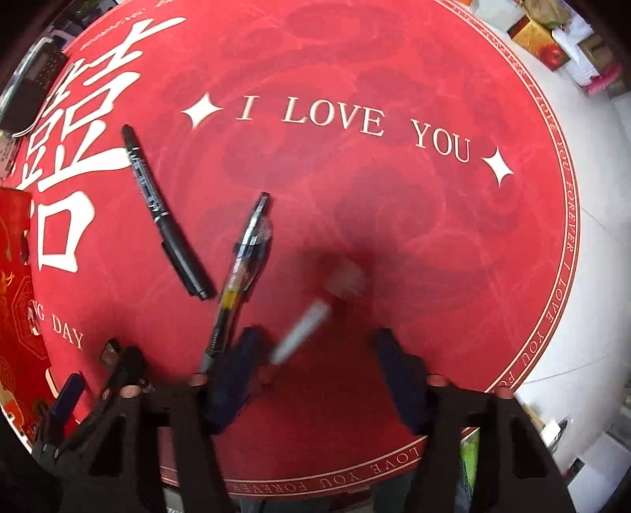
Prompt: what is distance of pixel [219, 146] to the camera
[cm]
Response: About 11.7 cm from the camera.

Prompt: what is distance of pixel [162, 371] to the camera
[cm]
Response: About 12.6 cm from the camera.

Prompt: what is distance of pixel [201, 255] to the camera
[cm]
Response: About 12.1 cm from the camera.

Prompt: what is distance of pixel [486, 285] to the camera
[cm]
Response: About 12.3 cm from the camera.

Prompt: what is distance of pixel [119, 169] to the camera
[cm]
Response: About 11.6 cm from the camera.

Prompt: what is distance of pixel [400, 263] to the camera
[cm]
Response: About 12.2 cm from the camera.

